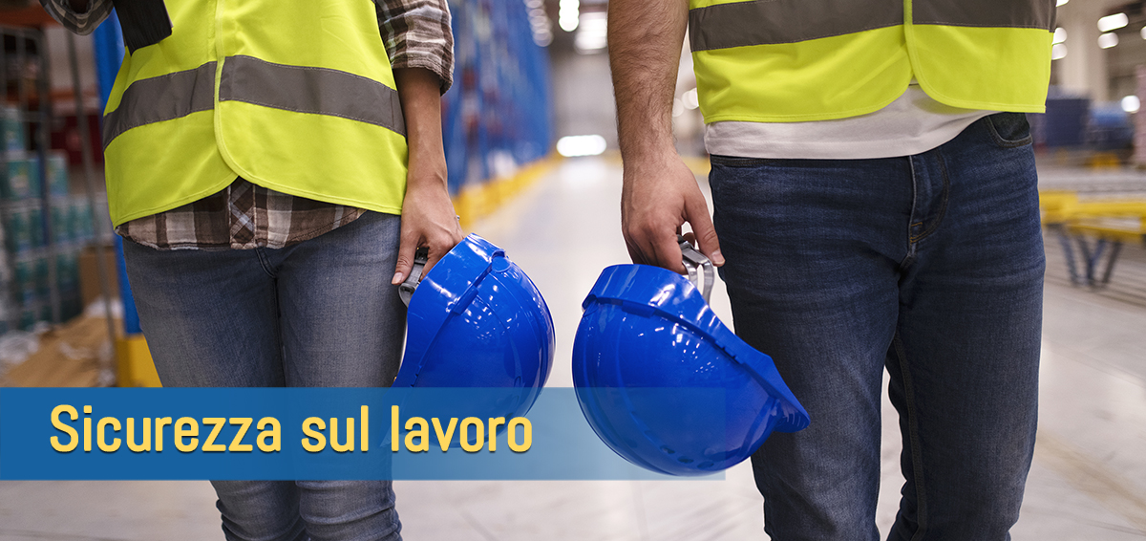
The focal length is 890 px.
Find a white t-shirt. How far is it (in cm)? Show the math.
Position in the image: (847, 133)
Edge pixels: (705, 144), (991, 113)
Size in the image = √((991 - 705)² + (144 - 113)²) = 288 px
Actual size ≈ 33.1 cm
Distance = focal length × actual size / size in the image = 890 × 33.1 / 288 = 102.3 cm
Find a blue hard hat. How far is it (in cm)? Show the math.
Position in the image: (665, 360)
Edge pixels: (586, 298), (754, 449)
Size in the image = √((754 - 586)² + (449 - 298)²) = 226 px
Actual size ≈ 24.0 cm
Distance = focal length × actual size / size in the image = 890 × 24.0 / 226 = 94.5 cm
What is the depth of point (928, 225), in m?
1.034
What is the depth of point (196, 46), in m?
1.054
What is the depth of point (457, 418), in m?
1.088
